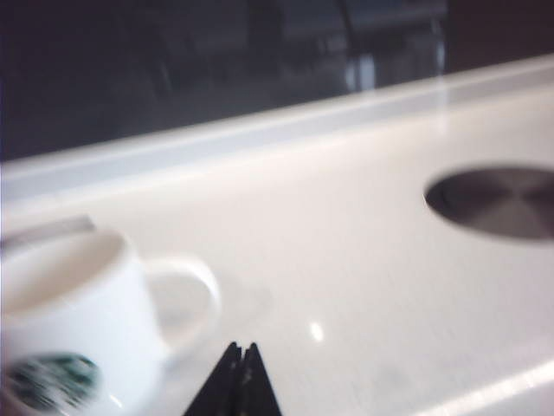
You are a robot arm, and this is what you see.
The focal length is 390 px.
What's farther from the viewpoint: the mug seen at (73, 320) or the surface at (10, 225)? the surface at (10, 225)
Tell me the distance from the viewpoint to the surface at (228, 317). In cm, please. No need to be exact. roughly 28 cm
Say the depth of the surface at (159, 59). In cm, please. No need to be exact. roughly 53 cm
Range to the surface at (408, 263)? In cm, please. No need to be exact. roughly 31 cm
I'd like the distance from the camera to the surface at (518, 65). In cm, please. No need to be exact. roughly 70 cm
Report the depth value at the surface at (55, 148). In cm, please. No need to be exact. roughly 54 cm
